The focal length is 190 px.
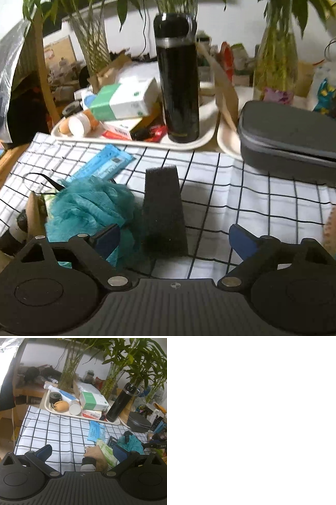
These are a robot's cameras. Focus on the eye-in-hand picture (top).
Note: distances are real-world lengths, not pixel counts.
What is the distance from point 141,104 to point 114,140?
0.094 meters

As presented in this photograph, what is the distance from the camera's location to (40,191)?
342 mm

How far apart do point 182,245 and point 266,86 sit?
0.388 metres

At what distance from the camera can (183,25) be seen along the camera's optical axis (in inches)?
8.48

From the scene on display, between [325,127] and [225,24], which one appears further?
[225,24]

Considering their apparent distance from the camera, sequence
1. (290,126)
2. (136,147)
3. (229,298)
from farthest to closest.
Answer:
(136,147)
(290,126)
(229,298)

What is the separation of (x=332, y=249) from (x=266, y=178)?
159mm

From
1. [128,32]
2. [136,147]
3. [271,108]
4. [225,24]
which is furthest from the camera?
[128,32]

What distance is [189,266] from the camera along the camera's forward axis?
8.46 inches

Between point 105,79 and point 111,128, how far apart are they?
0.159 metres

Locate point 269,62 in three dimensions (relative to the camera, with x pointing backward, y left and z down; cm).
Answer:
(-33.7, -21.9, -23.6)

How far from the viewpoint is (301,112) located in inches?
11.27

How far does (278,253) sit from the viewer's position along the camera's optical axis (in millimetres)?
70

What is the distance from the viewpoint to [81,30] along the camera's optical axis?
394 mm

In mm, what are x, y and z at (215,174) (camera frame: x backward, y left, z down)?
(-311, -78, 10)

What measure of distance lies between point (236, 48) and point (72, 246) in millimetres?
770

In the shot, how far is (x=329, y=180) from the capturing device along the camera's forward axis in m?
0.231

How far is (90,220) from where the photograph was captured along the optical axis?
17.1 centimetres

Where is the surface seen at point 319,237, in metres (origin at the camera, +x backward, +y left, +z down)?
(-0.201, -0.216, 0.096)

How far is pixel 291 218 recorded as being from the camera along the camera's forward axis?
9.09 inches

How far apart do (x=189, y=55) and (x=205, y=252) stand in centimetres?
27.7

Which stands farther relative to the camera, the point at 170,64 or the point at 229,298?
the point at 170,64

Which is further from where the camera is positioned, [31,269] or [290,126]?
[290,126]
